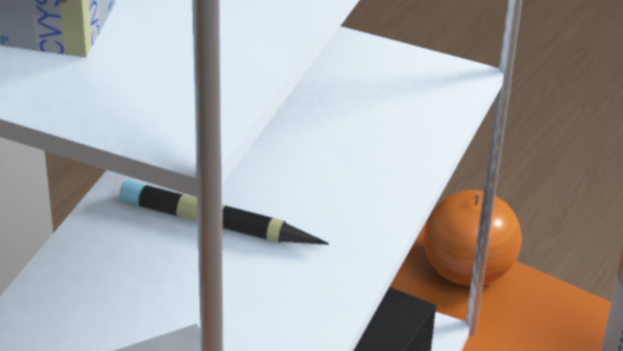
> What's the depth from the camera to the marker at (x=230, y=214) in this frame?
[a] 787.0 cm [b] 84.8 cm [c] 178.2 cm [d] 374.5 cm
b
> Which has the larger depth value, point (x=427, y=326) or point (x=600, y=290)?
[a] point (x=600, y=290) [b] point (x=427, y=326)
a
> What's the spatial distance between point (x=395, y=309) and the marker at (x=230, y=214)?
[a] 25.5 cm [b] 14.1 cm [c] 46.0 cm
a
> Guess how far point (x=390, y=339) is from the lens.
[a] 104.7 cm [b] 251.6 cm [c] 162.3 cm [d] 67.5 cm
a
